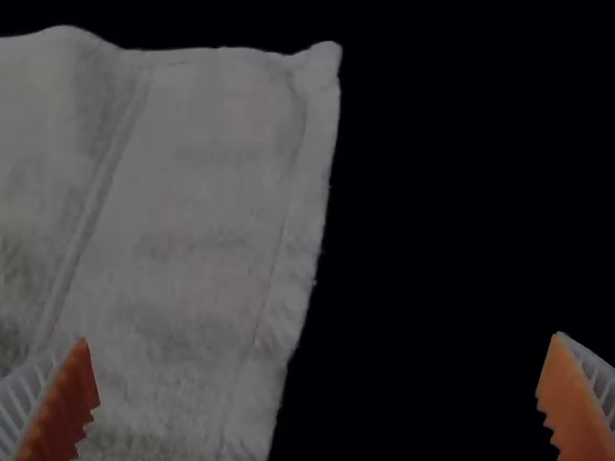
Which one is more in the foreground, pixel <171, 128> or pixel <227, 419>?
Answer: pixel <227, 419>
Which one is more in the foreground, pixel <238, 252> or pixel <173, 432>?
Answer: pixel <173, 432>
Estimate depth: pixel <33, 339>. Answer in cm. A rough figure will do.
Answer: 19
From the camera, how far is pixel <101, 313> (cm)? A rough figure will do.
Answer: 19
Any idea how far pixel <242, 440> is from pixel <238, 252> (cm)? A rough figure will do.
Answer: 6
Give me the depth of pixel <242, 440>. Answer in cm. A rough figure will do.
Answer: 17
